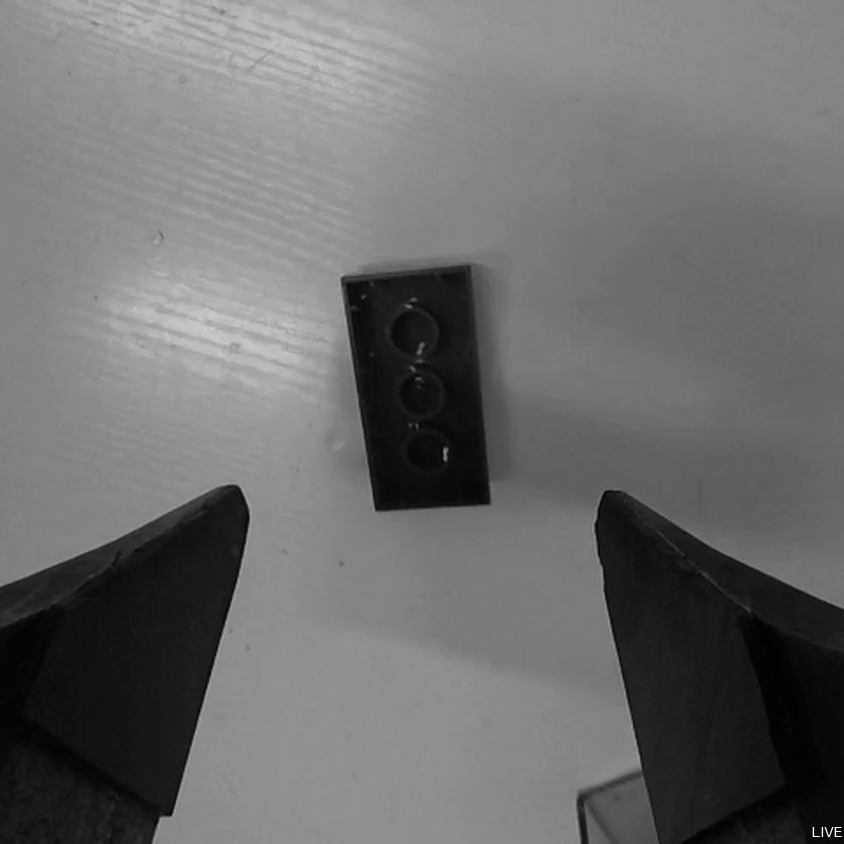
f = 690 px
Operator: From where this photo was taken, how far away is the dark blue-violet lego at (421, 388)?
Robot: Roughly 18.1 centimetres.
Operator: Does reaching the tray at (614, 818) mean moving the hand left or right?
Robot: From what I can see, right.
